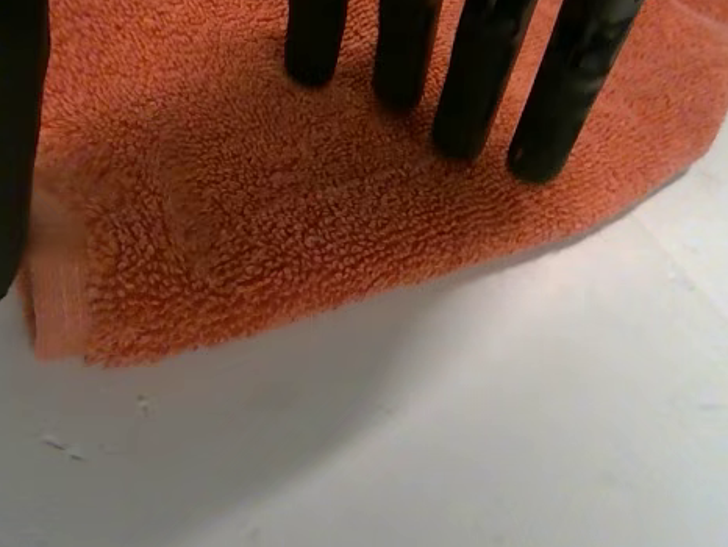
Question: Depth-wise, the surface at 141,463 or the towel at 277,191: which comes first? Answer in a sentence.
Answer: It looks like the surface at 141,463 is nearer.

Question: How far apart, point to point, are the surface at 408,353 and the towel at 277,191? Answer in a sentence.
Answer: The distance is about 50 mm.

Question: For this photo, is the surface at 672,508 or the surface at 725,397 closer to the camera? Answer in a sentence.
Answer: The closer one is the surface at 672,508.

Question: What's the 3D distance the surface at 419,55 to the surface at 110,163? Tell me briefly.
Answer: Just about 83 mm.

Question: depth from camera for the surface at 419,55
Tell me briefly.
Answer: Close to 161 mm.

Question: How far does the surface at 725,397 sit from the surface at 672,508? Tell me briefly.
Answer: Somewhere around 51 mm.

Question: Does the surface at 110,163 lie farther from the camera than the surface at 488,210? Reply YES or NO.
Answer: NO

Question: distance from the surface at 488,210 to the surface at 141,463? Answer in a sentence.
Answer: I'd say 113 mm.

